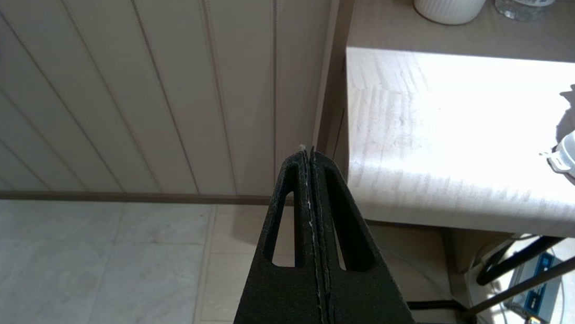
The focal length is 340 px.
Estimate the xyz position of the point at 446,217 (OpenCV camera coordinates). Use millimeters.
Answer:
(144, 50, 308)

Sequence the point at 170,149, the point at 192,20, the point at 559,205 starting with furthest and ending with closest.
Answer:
1. the point at 170,149
2. the point at 192,20
3. the point at 559,205

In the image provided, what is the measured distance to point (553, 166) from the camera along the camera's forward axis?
30.6cm

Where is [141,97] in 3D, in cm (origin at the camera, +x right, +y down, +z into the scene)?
(-29.3, -12.9, 67.6)

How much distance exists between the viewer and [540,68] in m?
0.388

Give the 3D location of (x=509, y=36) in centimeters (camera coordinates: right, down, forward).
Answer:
(27.0, -15.2, 42.3)

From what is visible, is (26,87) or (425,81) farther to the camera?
(26,87)

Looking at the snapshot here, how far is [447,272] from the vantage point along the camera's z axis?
2.861ft

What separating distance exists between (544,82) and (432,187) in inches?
7.90

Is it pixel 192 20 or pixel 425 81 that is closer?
pixel 425 81

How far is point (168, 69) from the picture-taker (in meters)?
0.625

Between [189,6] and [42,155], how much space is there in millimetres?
601

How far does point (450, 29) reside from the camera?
0.428 meters

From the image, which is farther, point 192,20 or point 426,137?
point 192,20

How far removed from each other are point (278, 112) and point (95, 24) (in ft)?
1.161

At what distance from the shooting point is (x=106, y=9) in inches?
21.11

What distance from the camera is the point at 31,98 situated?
2.250ft

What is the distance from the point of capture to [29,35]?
0.575 m

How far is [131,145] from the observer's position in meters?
0.790

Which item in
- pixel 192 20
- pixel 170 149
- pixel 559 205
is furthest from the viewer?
pixel 170 149

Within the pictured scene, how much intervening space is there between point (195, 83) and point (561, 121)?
552mm

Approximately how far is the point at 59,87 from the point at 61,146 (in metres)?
0.200

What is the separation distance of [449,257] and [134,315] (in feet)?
2.641
